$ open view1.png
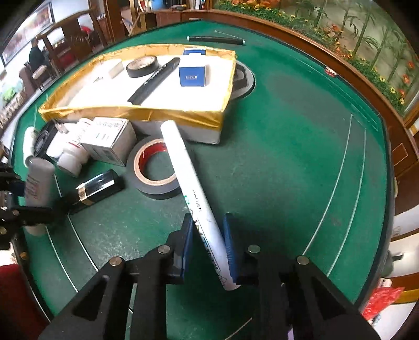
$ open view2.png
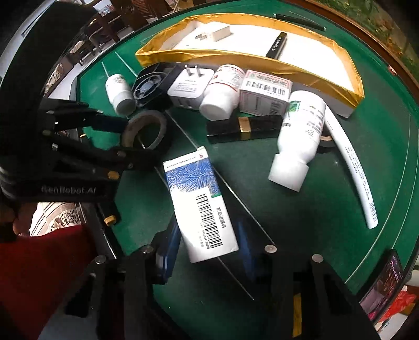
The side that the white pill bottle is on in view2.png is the right.
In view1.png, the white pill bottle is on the left.
